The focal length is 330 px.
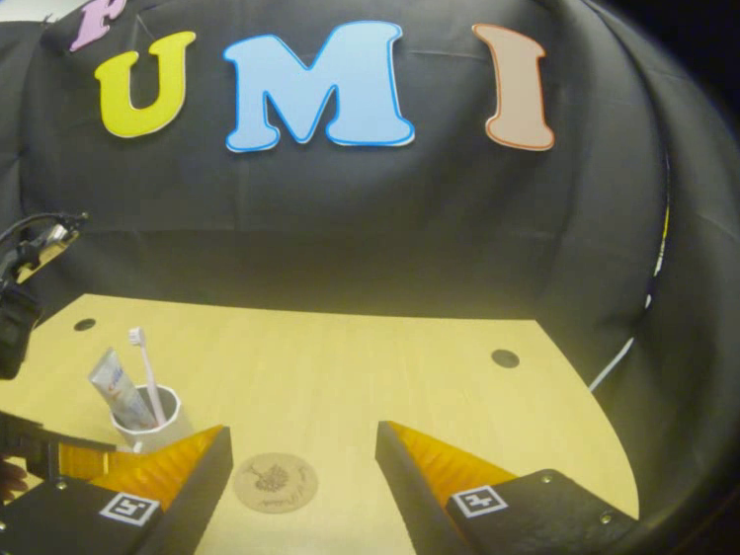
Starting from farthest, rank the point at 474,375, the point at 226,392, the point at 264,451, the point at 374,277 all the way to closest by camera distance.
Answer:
the point at 374,277 > the point at 474,375 > the point at 226,392 > the point at 264,451

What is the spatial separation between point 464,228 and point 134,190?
2.341 feet

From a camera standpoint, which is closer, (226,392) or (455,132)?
(226,392)

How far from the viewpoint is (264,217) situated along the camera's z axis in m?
0.585

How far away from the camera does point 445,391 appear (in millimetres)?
416

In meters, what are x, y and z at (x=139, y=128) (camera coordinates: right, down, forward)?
(-0.486, -0.401, 0.500)

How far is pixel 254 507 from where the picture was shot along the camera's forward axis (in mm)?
210

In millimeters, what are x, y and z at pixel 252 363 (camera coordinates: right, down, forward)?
(-173, 148, 436)

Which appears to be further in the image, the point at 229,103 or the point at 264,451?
the point at 229,103

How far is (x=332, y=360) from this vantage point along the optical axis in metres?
0.468

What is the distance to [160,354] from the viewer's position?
421 mm

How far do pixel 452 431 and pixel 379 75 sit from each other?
62.6cm

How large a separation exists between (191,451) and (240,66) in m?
0.686

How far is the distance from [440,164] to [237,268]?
46.8cm

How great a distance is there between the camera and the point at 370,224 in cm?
57.6

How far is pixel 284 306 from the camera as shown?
0.660m

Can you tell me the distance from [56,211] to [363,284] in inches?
34.72

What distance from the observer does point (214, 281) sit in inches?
25.50

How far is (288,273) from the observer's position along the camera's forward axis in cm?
62.8

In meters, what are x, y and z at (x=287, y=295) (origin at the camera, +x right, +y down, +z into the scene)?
(-0.171, 0.043, 0.650)

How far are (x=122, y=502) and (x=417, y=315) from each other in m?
0.625

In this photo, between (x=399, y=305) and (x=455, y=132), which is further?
(x=399, y=305)

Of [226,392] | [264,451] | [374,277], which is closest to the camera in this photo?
[264,451]
